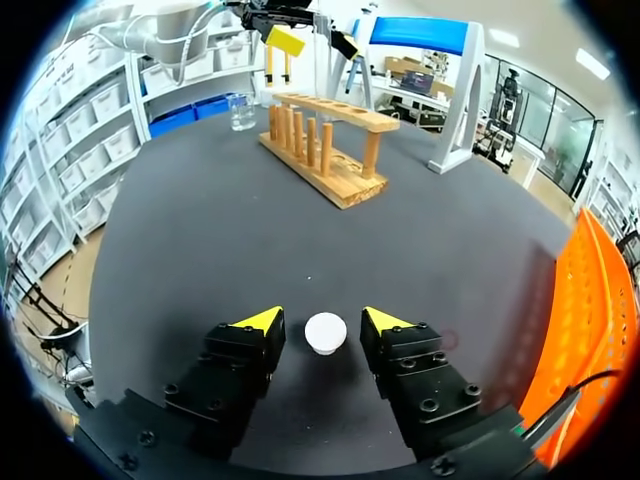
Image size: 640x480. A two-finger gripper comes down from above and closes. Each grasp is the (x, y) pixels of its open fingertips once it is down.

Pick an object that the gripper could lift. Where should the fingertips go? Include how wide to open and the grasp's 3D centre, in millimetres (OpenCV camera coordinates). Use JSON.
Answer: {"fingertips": [[290, 337], [361, 342]], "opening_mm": 43, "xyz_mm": [1, 64, 114]}

